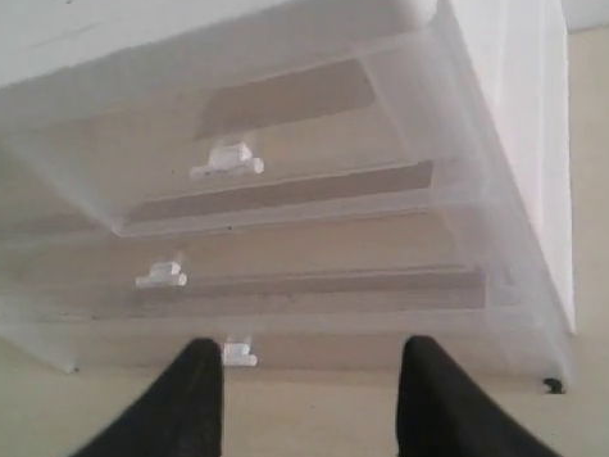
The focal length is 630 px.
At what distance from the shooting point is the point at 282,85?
200 mm

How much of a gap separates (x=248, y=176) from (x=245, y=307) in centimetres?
11.9

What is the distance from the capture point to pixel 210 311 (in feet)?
1.178

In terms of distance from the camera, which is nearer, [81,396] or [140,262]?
[140,262]

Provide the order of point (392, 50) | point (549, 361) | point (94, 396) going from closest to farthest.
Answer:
point (392, 50)
point (549, 361)
point (94, 396)

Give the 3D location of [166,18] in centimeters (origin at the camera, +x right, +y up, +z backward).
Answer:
(-4.2, 6.3, -19.1)

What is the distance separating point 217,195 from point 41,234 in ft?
0.379

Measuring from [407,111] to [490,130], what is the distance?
3.6 cm

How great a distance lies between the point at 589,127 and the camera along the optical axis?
1.255ft

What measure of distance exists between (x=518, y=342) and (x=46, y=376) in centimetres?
35.5

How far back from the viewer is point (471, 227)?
9.48 inches

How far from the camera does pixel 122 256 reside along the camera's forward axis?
13.02 inches

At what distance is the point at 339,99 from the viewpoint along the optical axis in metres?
0.197

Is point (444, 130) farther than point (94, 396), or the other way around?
point (94, 396)

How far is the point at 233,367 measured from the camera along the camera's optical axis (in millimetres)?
404

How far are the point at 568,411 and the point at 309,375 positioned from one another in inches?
5.67

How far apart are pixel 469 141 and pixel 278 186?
7.8cm

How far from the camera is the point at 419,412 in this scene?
0.331ft

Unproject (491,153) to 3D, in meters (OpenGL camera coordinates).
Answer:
(0.065, 0.026, -0.219)

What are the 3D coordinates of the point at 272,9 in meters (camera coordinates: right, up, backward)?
(-0.008, 0.058, -0.166)

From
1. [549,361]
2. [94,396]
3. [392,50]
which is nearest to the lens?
[392,50]

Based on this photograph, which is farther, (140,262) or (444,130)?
(140,262)

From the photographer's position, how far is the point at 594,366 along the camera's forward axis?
0.300 metres
